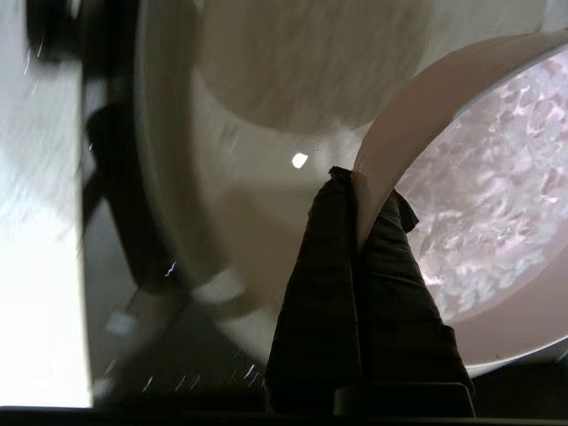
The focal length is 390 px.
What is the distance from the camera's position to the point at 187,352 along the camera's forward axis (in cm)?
36.8

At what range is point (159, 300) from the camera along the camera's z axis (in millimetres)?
328

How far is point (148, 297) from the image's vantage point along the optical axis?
323 mm

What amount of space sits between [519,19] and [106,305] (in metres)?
0.399

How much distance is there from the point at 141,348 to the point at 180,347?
0.034 metres

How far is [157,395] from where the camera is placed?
37.8cm

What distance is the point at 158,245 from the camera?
301 mm

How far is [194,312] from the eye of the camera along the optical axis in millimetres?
346

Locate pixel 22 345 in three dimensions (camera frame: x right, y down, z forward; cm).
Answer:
(-19.6, 10.0, 30.1)

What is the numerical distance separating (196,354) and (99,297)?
0.113 metres

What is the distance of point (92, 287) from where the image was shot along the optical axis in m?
0.300

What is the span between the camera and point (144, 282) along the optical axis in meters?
0.315

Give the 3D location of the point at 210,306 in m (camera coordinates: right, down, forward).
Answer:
(-0.064, 0.083, 0.347)
